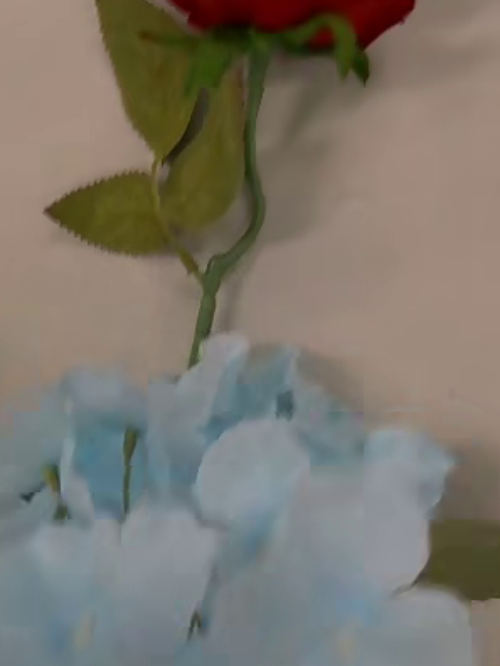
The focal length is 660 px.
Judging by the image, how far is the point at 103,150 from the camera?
26.0 cm

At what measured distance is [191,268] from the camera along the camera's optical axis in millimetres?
241

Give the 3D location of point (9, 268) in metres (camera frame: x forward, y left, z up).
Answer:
(0.277, 0.103, 0.027)

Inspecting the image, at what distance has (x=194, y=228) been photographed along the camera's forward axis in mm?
228

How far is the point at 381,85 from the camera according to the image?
0.739ft

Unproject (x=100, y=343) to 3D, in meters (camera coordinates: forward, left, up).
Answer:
(0.264, 0.060, -0.004)

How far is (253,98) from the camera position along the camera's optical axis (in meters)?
0.214

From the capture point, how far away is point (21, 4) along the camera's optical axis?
0.888ft

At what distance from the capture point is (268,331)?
9.50 inches

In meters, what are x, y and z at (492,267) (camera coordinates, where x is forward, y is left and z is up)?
(0.217, -0.078, 0.021)

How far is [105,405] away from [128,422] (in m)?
0.010

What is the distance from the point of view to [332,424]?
0.214 metres

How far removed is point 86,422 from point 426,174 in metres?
0.143

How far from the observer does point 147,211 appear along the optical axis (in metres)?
0.250

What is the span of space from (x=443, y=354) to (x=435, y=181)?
58 millimetres

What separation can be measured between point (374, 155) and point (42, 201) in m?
0.136

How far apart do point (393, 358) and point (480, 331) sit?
29 millimetres

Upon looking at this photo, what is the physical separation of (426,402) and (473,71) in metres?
0.110
